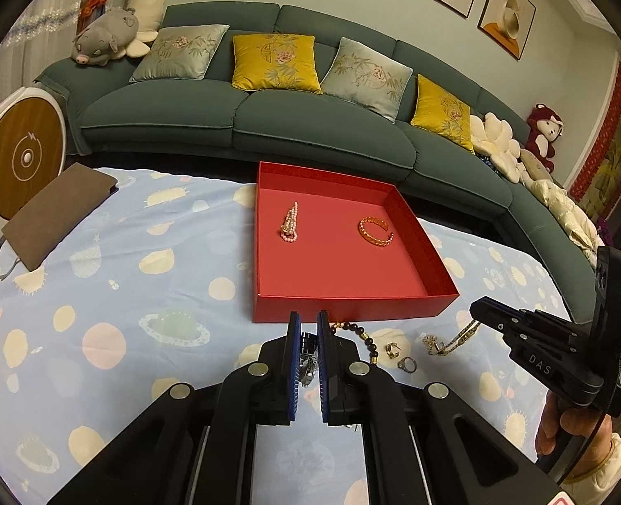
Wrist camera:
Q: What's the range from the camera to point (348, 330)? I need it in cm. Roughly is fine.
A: 26 cm
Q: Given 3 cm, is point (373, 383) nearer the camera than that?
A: No
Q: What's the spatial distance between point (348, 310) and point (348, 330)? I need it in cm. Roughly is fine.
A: 3 cm
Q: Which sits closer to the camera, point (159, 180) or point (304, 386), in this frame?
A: Point (304, 386)
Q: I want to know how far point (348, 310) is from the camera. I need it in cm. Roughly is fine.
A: 25 cm
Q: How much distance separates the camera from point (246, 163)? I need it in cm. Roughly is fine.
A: 108 cm
